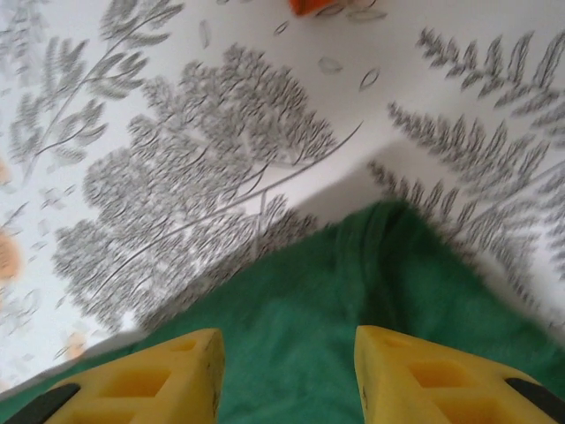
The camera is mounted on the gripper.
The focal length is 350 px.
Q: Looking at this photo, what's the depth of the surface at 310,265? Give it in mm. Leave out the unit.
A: 117
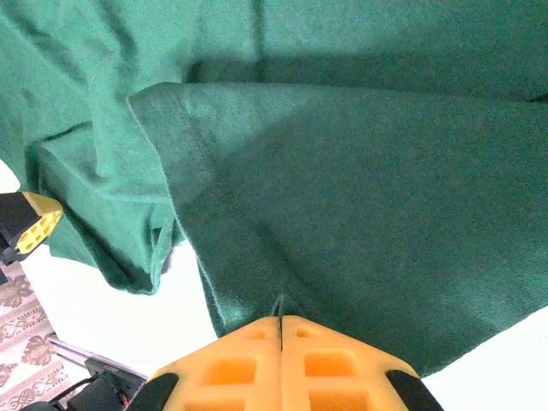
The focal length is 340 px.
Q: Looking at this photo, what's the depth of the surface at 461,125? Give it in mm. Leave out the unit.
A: 123
